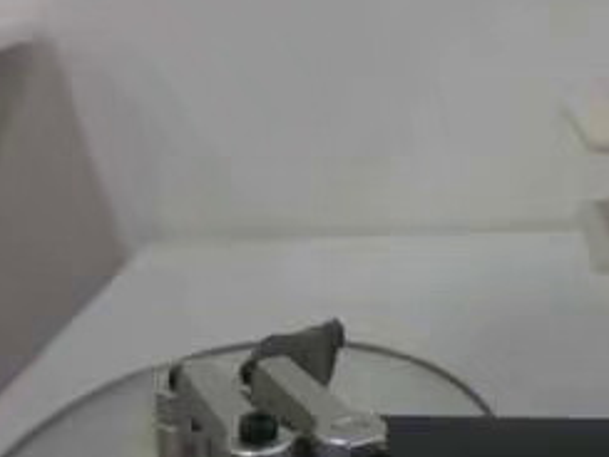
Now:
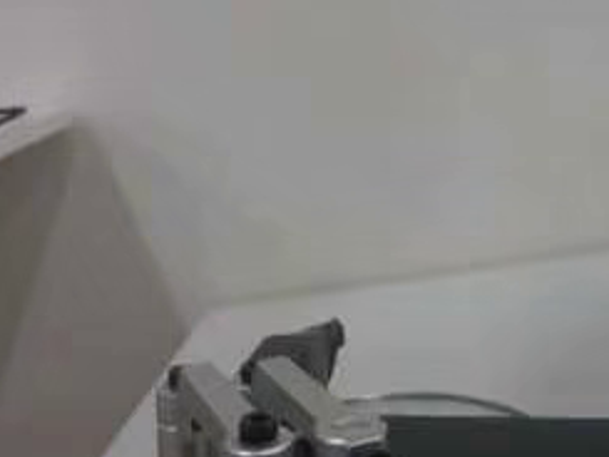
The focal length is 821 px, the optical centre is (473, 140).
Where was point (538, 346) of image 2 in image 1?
[468, 312]
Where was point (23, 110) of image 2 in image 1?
out of view
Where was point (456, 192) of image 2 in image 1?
[408, 156]
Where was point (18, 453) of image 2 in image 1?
out of view
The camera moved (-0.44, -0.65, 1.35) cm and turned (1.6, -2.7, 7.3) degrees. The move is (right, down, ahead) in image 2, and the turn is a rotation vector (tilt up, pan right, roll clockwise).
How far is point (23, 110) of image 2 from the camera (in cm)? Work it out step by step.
Match in image 1: out of view, so can't triangulate
Depth by eye ~ 67.1 cm
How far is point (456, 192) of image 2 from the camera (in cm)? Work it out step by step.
Match in image 1: (408, 156)
Lens distortion: small
Corrected for the turn = (408, 156) rotated by (-1.6, 2.7, -7.3) degrees = (451, 184)
Disparity in y = 184 - 192 = -8 px, too small to triangulate
Depth by eye ~ 72.1 cm
